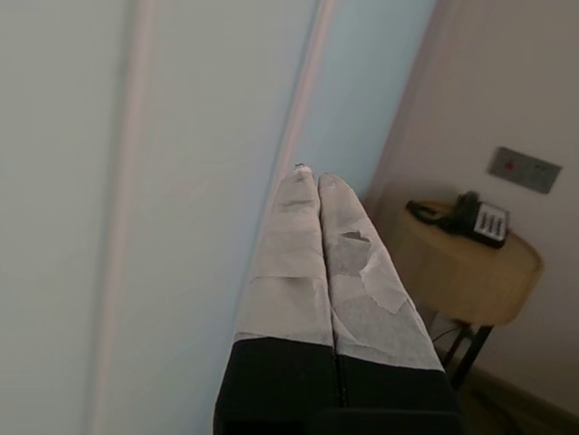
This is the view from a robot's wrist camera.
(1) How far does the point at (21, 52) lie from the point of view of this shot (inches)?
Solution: 10.3 in
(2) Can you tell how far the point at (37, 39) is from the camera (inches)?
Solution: 10.5 in
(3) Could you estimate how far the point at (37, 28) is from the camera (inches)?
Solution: 10.4 in
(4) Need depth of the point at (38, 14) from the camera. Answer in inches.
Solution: 10.3 in
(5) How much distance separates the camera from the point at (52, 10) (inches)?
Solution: 10.6 in
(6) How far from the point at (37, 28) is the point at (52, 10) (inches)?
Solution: 0.6 in
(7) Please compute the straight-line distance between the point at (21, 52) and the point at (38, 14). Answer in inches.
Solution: 1.0 in
